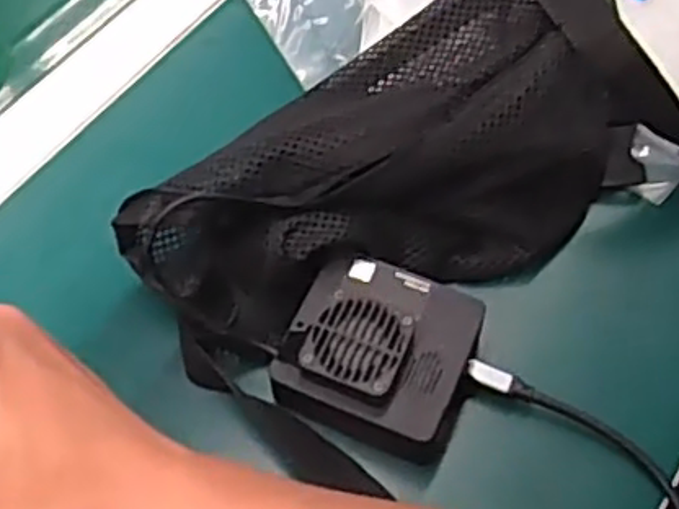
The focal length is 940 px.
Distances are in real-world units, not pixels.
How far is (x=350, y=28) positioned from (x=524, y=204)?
161mm

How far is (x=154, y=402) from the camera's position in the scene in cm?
44.5

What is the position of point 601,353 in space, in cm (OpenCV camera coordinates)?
(12.4, 4.6, 44.4)

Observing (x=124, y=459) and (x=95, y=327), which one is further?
(x=95, y=327)

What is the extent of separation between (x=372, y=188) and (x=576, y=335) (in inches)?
4.90

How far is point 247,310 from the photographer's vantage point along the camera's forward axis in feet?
1.417

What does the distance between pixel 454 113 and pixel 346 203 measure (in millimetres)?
62

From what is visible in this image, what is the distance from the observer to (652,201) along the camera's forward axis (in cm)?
47.4

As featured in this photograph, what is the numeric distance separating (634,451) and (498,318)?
0.293 ft

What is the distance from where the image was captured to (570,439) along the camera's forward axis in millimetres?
415

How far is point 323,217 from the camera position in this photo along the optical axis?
16.51 inches

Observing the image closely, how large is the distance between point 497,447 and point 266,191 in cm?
15.2

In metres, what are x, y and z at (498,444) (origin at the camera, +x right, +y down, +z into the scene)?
(0.071, 0.083, 0.422)

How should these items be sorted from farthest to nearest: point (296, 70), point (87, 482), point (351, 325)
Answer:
point (296, 70) → point (351, 325) → point (87, 482)

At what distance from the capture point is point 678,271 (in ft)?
1.483

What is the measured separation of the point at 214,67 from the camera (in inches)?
20.89

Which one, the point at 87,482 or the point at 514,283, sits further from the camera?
the point at 514,283

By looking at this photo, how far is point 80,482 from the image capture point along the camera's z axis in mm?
294

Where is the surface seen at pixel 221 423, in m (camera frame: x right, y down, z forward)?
(-0.053, 0.075, 0.438)

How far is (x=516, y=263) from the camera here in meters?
0.456

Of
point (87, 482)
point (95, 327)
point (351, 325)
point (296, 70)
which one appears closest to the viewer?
point (87, 482)

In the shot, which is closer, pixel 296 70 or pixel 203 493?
pixel 203 493

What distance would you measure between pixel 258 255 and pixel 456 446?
12.3 cm
